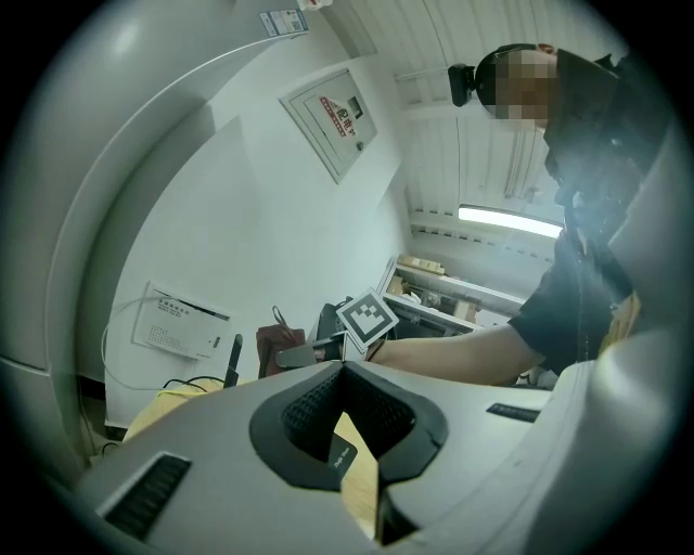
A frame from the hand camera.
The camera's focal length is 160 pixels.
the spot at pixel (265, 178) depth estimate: 0.505 m
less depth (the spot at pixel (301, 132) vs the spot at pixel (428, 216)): the spot at pixel (301, 132)
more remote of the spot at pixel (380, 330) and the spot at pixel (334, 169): the spot at pixel (334, 169)
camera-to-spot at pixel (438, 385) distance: 0.067 m
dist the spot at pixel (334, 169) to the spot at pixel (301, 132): 0.240 m
